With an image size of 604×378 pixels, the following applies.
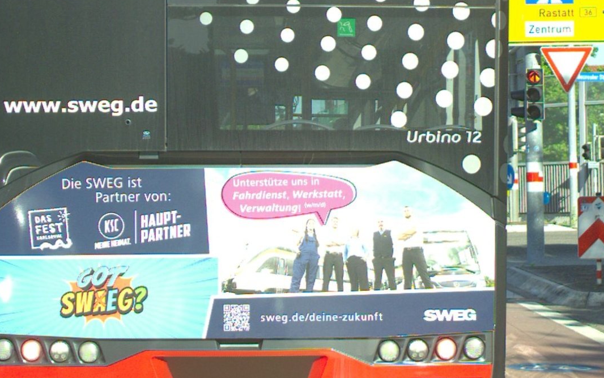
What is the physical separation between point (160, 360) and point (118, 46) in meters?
1.47

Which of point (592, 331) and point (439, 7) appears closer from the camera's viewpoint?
point (439, 7)

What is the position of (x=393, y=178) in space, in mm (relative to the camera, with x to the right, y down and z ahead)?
(428, -48, 9089)

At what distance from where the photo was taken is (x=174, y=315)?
903cm

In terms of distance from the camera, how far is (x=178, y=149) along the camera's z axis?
898 cm

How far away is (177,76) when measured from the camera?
9.02 m

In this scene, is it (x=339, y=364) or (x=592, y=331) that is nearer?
(x=339, y=364)

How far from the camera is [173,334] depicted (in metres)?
9.07

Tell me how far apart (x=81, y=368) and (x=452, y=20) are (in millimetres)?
2376

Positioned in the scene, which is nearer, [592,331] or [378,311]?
[378,311]

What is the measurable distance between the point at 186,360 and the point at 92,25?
1.61 metres

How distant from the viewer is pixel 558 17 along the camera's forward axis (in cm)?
3072

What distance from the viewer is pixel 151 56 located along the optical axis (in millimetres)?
9022

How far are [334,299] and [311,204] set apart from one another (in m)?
0.46

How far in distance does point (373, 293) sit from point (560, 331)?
404 inches

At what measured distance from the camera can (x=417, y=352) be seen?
30.0 feet

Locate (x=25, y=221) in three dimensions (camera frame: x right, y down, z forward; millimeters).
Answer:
(-1296, 150, 9108)

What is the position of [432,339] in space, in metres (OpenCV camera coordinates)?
(0.61, 0.70, 9.08)

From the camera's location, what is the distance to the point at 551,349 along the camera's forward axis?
56.4 feet

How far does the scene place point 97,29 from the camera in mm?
9025

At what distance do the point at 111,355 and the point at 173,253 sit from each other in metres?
0.57
